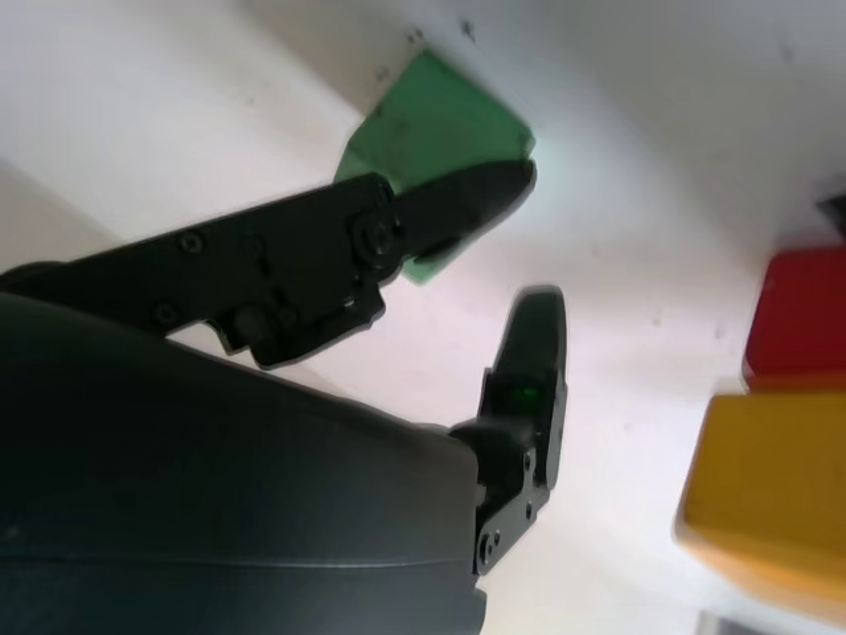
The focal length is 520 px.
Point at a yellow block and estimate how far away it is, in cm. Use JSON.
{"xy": [762, 509], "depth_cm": 12.8}
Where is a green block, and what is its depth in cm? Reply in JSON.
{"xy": [436, 126], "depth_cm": 16.2}
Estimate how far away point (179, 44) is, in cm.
22.0
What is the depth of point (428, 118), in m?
0.16
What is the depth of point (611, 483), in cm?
46.4
